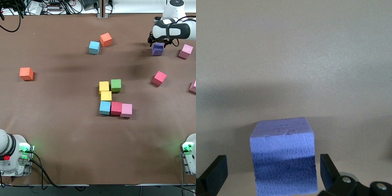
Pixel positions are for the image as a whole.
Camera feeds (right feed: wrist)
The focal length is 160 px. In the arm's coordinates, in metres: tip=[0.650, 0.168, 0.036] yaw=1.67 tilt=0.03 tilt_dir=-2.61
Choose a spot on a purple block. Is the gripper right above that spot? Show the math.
Purple block: pixel (284, 155)
Going straight down, the gripper lands at: (273, 156)
Offset right in the image ~ 0.011 m
Offset up in the image ~ 0.010 m
Image right, in the arm's axes = (cos(yaw), sin(yaw)) = (cos(1.67), sin(1.67)) = (-0.099, 0.995)
Image up, in the arm's axes = (-sin(yaw), cos(yaw)) = (-0.995, -0.099)
Move = offset right * image right + offset up * image up = 0.011 * (-0.099, 0.995) + 0.010 * (-0.995, -0.099) = (-0.011, 0.010) m
Goal = tip + move = (0.650, 0.168) + (-0.011, 0.010) = (0.639, 0.178) m
Length of the move = sqrt((-0.011)**2 + 0.010**2) = 0.015 m
Lined up (within 0.02 m)? 0.015 < 0.02, so yes
